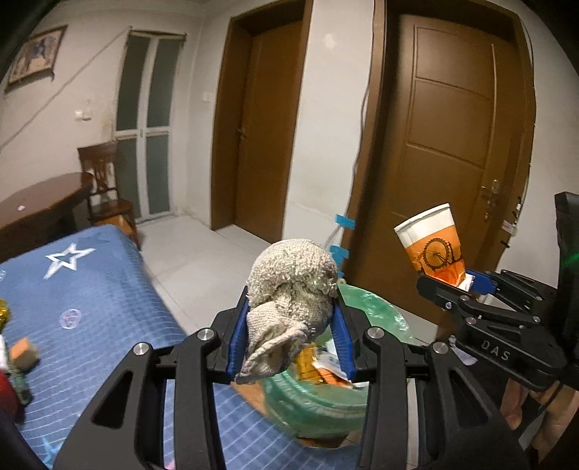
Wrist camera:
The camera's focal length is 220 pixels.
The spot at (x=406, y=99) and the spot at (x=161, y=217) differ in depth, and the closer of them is the spot at (x=406, y=99).
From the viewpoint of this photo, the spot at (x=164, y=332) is 0.23 metres away.
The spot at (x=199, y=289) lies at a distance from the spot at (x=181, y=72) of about 2.17 metres.
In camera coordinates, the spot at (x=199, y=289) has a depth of 1.38 metres.
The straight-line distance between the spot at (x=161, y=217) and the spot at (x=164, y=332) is 2.43 metres.
